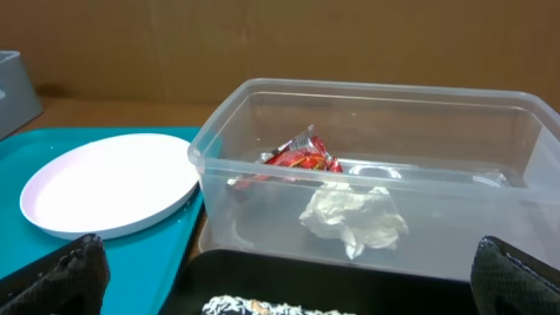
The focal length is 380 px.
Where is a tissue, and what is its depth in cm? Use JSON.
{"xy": [350, 216], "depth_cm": 29.6}
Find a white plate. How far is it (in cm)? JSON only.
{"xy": [119, 182], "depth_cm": 43.3}
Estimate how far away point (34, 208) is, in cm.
37.5
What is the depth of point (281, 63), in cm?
61.2
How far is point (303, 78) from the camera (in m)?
0.62
